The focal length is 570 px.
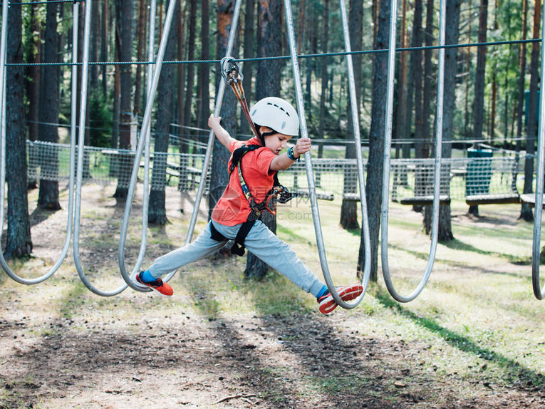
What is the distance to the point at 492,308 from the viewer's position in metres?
6.49

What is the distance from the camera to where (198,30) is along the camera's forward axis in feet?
102

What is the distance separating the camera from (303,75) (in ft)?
132

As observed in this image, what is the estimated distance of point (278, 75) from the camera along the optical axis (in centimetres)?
731

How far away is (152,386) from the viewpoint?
15.0ft

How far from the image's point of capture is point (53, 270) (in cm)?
381

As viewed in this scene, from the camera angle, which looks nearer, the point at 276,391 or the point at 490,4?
the point at 276,391

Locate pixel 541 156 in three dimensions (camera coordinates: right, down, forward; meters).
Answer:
(1.34, -0.24, 2.88)

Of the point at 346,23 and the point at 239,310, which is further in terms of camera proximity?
the point at 239,310

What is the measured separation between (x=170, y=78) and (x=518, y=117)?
15579 mm

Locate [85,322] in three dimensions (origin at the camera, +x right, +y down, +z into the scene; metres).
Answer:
(-1.98, 1.24, 5.99)

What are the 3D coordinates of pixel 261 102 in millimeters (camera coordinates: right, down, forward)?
(-58, -553, 3115)

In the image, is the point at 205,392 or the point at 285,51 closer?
the point at 205,392

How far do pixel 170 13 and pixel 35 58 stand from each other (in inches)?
499

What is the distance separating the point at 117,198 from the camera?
43.8ft

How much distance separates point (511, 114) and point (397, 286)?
34.4m

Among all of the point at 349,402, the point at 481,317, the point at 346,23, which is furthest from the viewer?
the point at 481,317

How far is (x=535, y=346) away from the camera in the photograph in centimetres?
534

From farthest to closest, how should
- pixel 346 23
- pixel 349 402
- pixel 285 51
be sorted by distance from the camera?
pixel 285 51
pixel 349 402
pixel 346 23

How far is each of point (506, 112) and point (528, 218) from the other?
1379 cm

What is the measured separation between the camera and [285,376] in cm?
483

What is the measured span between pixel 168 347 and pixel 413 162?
5260 mm

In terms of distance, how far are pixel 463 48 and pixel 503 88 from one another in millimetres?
2712
